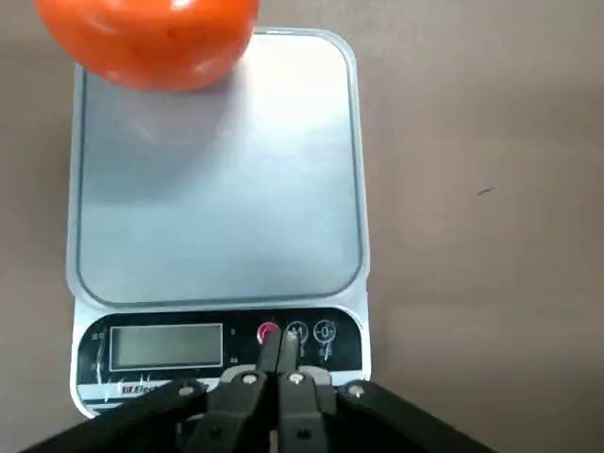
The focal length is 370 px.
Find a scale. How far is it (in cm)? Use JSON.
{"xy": [218, 178], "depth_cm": 17.9}
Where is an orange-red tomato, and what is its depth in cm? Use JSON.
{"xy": [151, 37], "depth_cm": 12.8}
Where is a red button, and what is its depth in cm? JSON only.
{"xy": [268, 332], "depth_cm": 14.9}
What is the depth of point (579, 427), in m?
0.22
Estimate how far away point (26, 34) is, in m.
0.21
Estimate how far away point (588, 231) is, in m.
0.24
